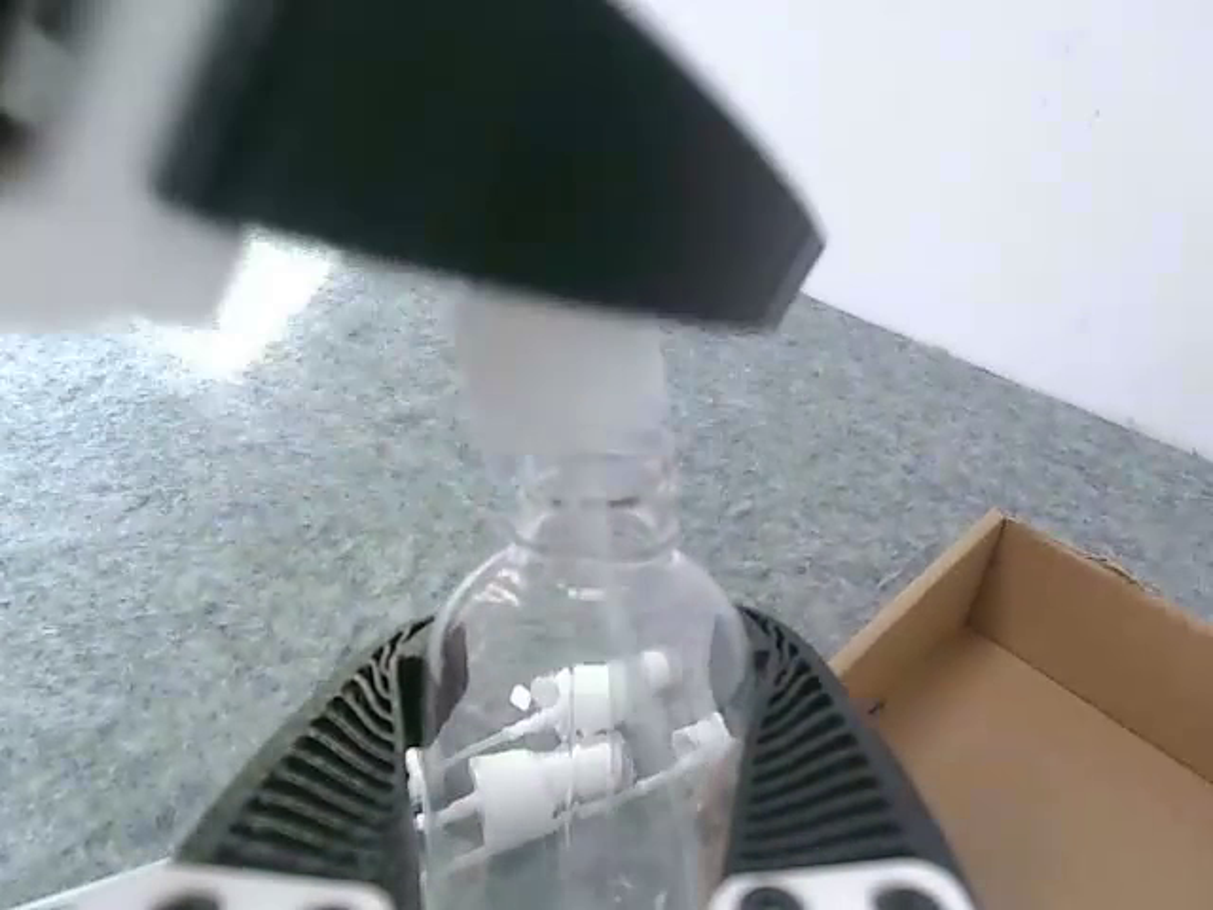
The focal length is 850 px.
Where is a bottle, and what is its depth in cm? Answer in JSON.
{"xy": [575, 766], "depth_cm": 10.9}
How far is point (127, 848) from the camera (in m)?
0.230
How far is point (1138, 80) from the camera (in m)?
0.404
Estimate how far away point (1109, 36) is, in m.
0.401
